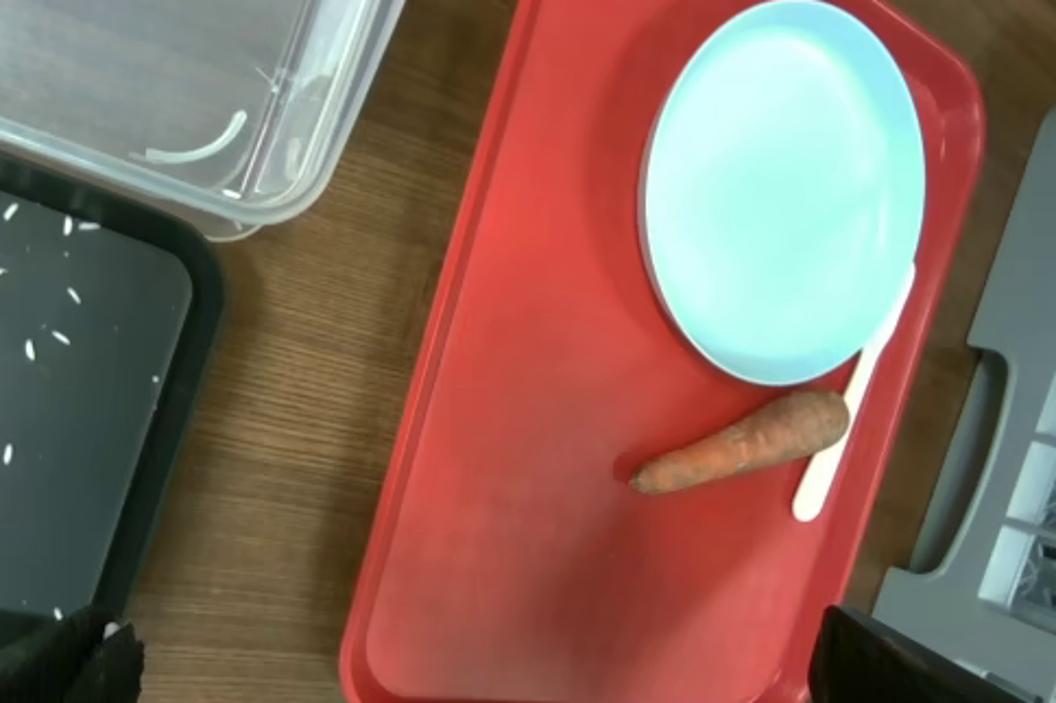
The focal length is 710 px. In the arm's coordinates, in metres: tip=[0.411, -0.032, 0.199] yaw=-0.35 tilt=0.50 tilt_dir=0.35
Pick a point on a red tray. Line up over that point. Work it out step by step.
Red tray: pixel (583, 612)
Where the gripper would land: (273, 406)
Gap right in the picture ≈ 0.150 m
Gap up in the picture ≈ -0.114 m
Picture right, in the arm's axes = (cos(yaw), sin(yaw)) = (cos(-0.35), sin(-0.35)) = (0.939, -0.343)
Picture up, in the arm's axes = (-sin(yaw), cos(yaw)) = (0.343, 0.939)
Move = gap right · picture right + gap up · picture up = 0.150 · (0.939, -0.343) + (-0.114) · (0.343, 0.939) = (0.102, -0.158) m
Goal = tip + move = (0.411, -0.032) + (0.102, -0.158) = (0.513, -0.190) m
Distance to move = √(0.102² + (-0.158)²) = 0.188 m
Lined up before the move (within 0.02 m)? 0.188 ≥ 0.02, so no
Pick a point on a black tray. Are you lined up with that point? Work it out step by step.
Black tray: pixel (88, 404)
Where the gripper would land: (273, 406)
Gap right in the picture ≈ -0.066 m
Gap up in the picture ≈ 0.004 m
Picture right, in the arm's axes = (cos(yaw), sin(yaw)) = (cos(-0.35), sin(-0.35)) = (0.939, -0.343)
Picture up, in the arm's axes = (-sin(yaw), cos(yaw)) = (0.343, 0.939)
Move = gap right · picture right + gap up · picture up = -0.066 · (0.939, -0.343) + 0.004 · (0.343, 0.939) = (-0.061, 0.026) m
Goal = tip + move = (0.411, -0.032) + (-0.061, 0.026) = (0.350, -0.006) m
Distance to move = √((-0.061)² + 0.026²) = 0.066 m
Lined up (within 0.02 m)? 0.066 ≥ 0.02, so no
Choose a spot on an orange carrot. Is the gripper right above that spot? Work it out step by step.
Orange carrot: pixel (801, 422)
Where the gripper would land: (273, 406)
Gap right in the picture ≈ 0.254 m
Gap up in the picture ≈ -0.017 m
Picture right, in the arm's axes = (cos(yaw), sin(yaw)) = (cos(-0.35), sin(-0.35)) = (0.939, -0.343)
Picture up, in the arm's axes = (-sin(yaw), cos(yaw)) = (0.343, 0.939)
Move = gap right · picture right + gap up · picture up = 0.254 · (0.939, -0.343) + (-0.017) · (0.343, 0.939) = (0.233, -0.103) m
Goal = tip + move = (0.411, -0.032) + (0.233, -0.103) = (0.644, -0.135) m
Distance to move = √(0.233² + (-0.103)²) = 0.255 m
Lined up (within 0.02 m)? 0.255 ≥ 0.02, so no
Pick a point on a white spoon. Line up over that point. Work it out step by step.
White spoon: pixel (814, 485)
Where the gripper would land: (273, 406)
Gap right in the picture ≈ 0.297 m
Gap up in the picture ≈ -0.060 m
Picture right, in the arm's axes = (cos(yaw), sin(yaw)) = (cos(-0.35), sin(-0.35)) = (0.939, -0.343)
Picture up, in the arm's axes = (-sin(yaw), cos(yaw)) = (0.343, 0.939)
Move = gap right · picture right + gap up · picture up = 0.297 · (0.939, -0.343) + (-0.060) · (0.343, 0.939) = (0.258, -0.158) m
Goal = tip + move = (0.411, -0.032) + (0.258, -0.158) = (0.669, -0.190) m
Distance to move = √(0.258² + (-0.158)²) = 0.303 m
Lined up before the move (within 0.02 m)? 0.303 ≥ 0.02, so no
